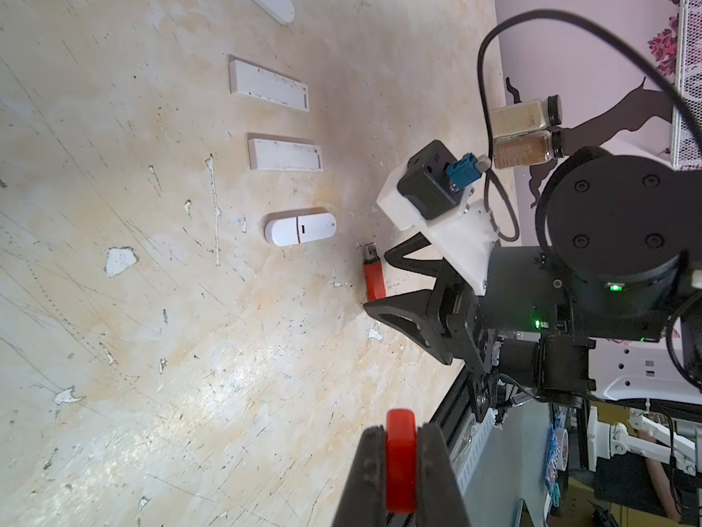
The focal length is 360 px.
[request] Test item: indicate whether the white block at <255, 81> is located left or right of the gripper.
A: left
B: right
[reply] A
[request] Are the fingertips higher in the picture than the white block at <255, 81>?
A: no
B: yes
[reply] A
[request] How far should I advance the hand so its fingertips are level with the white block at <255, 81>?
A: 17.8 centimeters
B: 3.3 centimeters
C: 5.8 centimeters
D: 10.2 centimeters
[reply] A
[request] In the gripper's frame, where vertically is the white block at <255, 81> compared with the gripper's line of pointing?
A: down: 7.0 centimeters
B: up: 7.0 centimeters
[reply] B
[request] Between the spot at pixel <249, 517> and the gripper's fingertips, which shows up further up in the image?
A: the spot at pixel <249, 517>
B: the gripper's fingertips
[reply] B
